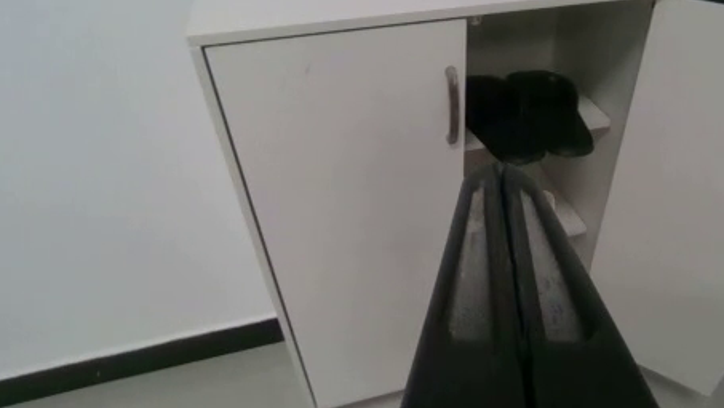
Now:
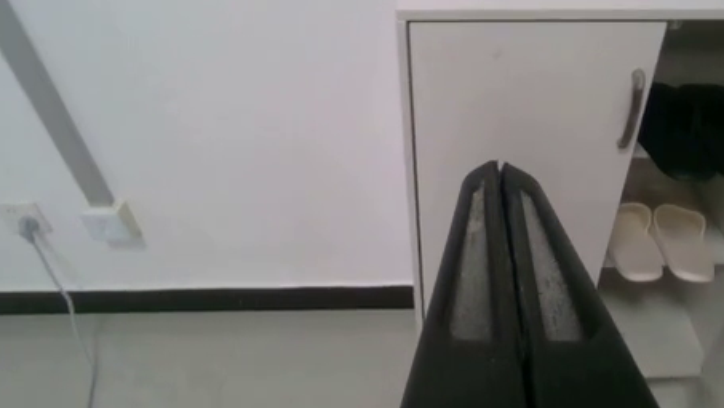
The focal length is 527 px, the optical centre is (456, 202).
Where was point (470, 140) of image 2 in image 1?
[299, 158]
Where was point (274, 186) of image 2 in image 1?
[111, 239]
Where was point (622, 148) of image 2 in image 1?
[452, 143]
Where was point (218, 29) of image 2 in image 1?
[1, 77]
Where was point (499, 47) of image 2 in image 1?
[306, 62]
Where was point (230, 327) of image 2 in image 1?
[92, 402]
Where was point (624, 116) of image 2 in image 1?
[446, 112]
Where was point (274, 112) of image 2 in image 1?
[93, 160]
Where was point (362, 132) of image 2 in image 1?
[200, 165]
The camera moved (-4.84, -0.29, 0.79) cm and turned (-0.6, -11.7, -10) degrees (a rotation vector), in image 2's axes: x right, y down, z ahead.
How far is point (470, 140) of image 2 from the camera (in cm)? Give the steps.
In image 1: (299, 158)
Lens distortion: small
Corrected for the turn = (299, 158) rotated by (0.6, 11.7, 10) degrees = (420, 138)
Parallax in x = 420 - 470 = -50 px
Pixels from centre = 420 - 456 = -36 px
Depth = (focal length · move right - pixels from centre · move ahead) / parallax = (527 · (-4.84) - (-36) · 0.79) / (-50) = (-2550.68 - (-28.44)) / (-50) = -2522.24 / (-50) = 50.4 cm
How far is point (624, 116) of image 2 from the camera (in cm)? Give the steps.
In image 1: (446, 112)
Lens distortion: small
Corrected for the turn = (446, 112) rotated by (0.6, 11.7, 10) degrees = (571, 114)
Parallax in x = 571 - 624 = -53 px
Pixels from centre = 571 - 456 = 115 px
Depth = (focal length · move right - pixels from centre · move ahead) / parallax = (527 · (-4.84) - 115 · 0.79) / (-53) = (-2550.68 - 90.85) / (-53) = -2641.53 / (-53) = 49.8 cm
